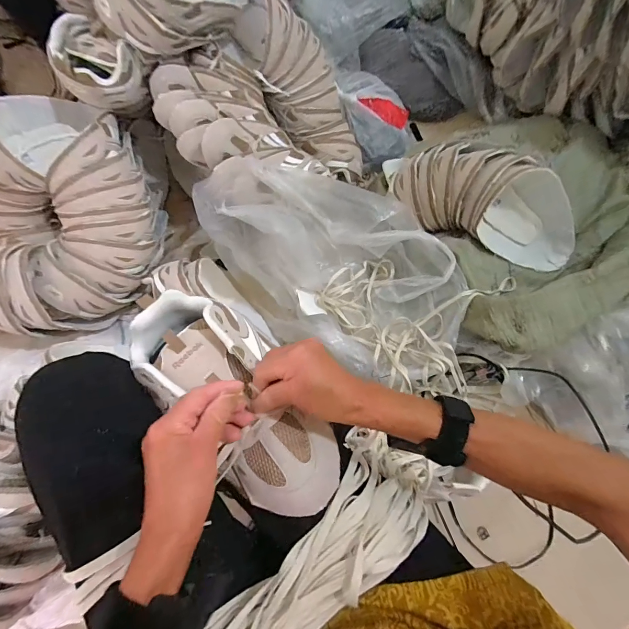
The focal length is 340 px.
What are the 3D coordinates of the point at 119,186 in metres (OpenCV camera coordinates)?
(-0.346, -0.227, 0.602)

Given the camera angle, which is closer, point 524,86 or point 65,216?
point 65,216

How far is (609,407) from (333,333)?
1.590ft

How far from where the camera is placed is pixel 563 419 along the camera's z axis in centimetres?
62.1

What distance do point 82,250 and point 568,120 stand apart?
1.046m

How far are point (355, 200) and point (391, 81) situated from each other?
18.73 inches

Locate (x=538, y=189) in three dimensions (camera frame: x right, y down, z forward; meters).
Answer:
(0.436, -0.243, 0.663)

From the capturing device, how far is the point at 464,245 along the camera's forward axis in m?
0.668

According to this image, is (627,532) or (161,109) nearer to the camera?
(627,532)

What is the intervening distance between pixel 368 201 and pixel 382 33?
605mm

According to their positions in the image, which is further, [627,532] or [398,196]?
[398,196]

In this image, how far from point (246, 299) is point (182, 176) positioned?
0.373 meters

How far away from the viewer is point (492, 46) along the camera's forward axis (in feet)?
2.649

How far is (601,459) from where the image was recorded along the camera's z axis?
251 millimetres

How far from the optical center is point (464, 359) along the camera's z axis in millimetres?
676

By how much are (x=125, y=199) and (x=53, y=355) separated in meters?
0.289

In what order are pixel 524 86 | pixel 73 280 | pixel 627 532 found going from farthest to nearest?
pixel 524 86 > pixel 73 280 > pixel 627 532

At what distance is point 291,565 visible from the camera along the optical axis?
0.292m

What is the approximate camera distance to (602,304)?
23.53 inches

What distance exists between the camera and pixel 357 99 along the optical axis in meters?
0.812

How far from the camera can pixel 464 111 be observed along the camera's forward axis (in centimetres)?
89.0

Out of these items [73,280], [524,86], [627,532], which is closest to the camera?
[627,532]

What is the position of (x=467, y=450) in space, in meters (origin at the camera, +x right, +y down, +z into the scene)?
(0.125, 0.111, 0.277)
